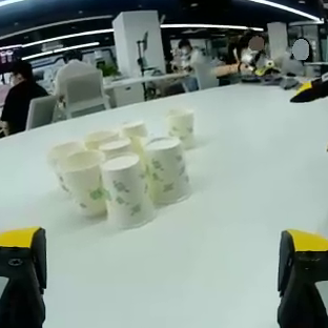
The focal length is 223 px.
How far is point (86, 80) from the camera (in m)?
2.132
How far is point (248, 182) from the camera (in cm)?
33.8
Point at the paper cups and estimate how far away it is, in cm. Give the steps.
Pixel: (120, 174)
Edges: (109, 195), (146, 187)
Apparent span = √((146 − 109)² + (195 − 187)²) = 38 px
Real span ≈ 4.8 cm
Distance = focal length × real span ÷ apparent span = 223 × 4.8 ÷ 38 = 28.2 cm
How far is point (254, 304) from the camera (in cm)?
14.0
